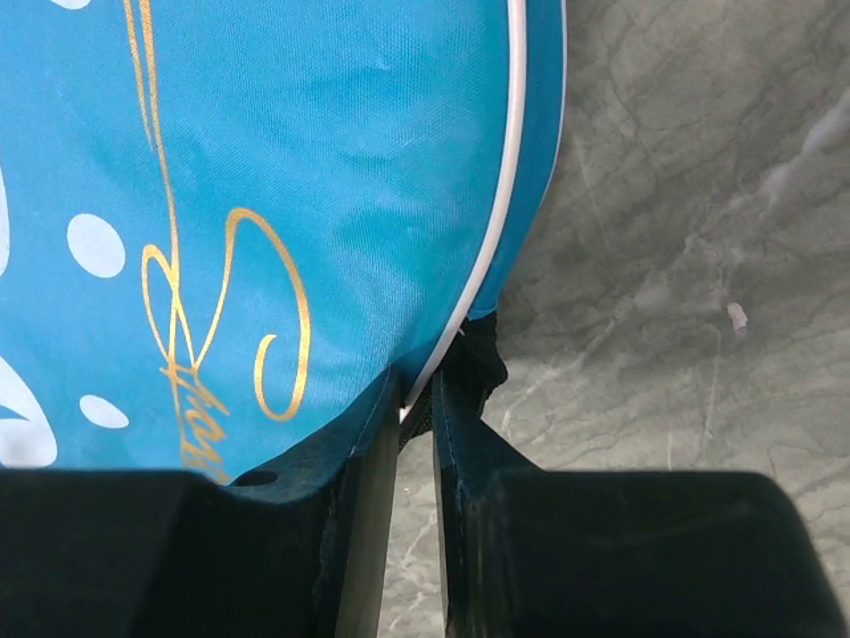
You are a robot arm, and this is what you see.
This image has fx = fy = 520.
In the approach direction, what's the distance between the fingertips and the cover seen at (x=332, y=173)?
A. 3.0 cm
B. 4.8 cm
A. 3.0 cm
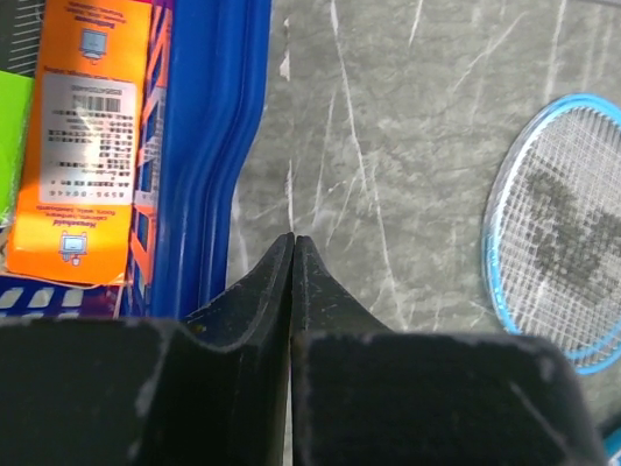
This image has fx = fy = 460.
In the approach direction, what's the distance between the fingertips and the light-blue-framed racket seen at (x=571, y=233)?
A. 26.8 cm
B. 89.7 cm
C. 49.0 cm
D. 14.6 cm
D. 14.6 cm
